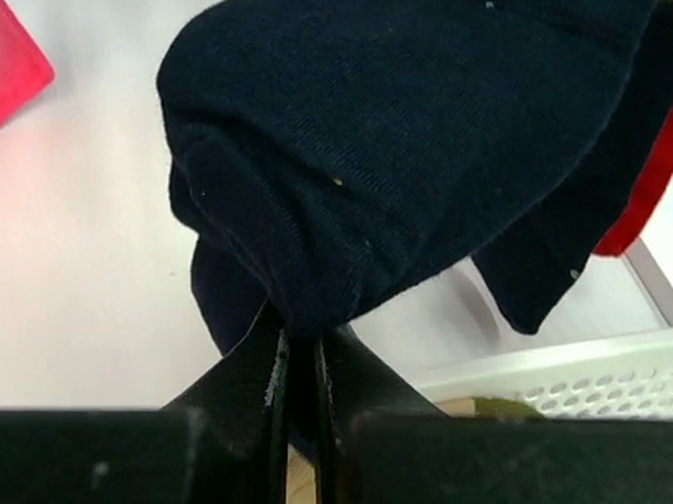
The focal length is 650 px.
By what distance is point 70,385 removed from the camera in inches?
13.15

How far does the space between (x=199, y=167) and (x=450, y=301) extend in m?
0.300

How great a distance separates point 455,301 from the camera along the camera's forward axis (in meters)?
0.399

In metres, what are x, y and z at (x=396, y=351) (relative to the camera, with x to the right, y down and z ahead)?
(0.033, 0.056, 0.371)

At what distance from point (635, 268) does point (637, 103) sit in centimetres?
24.8

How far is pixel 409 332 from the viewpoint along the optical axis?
1.250ft

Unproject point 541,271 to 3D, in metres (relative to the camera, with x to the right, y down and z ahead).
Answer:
(0.089, 0.008, 0.286)

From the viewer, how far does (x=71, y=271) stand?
38.0cm

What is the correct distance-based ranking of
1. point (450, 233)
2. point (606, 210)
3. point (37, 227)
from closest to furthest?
point (450, 233) → point (606, 210) → point (37, 227)

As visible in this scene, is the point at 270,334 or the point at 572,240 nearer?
the point at 270,334

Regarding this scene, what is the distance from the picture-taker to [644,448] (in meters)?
0.034

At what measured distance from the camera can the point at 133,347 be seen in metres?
0.352

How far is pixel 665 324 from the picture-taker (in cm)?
40.7

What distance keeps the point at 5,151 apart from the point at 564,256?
369mm

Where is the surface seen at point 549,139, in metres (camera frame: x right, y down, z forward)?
(0.039, -0.021, 0.119)

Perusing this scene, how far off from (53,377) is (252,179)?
27.4 cm

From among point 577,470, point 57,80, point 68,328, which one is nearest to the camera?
point 577,470

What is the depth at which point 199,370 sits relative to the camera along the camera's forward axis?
349mm

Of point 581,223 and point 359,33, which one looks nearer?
point 359,33

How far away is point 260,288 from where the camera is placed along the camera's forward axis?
134mm

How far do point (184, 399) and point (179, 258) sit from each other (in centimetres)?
31.8

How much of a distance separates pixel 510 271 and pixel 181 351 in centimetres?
17.9

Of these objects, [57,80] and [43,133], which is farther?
[57,80]
